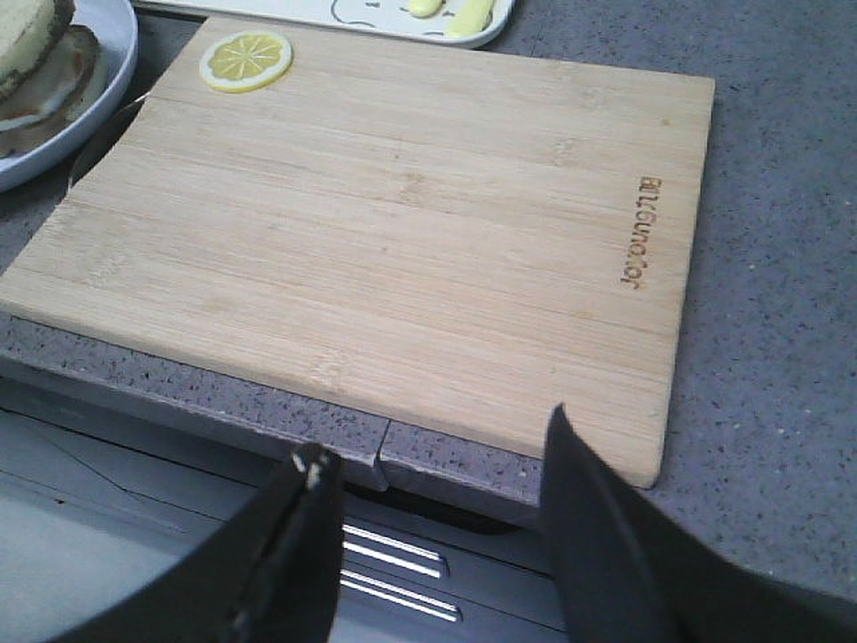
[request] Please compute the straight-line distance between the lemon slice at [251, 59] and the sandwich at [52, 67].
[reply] 12.0 centimetres
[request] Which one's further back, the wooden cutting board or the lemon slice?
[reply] the lemon slice
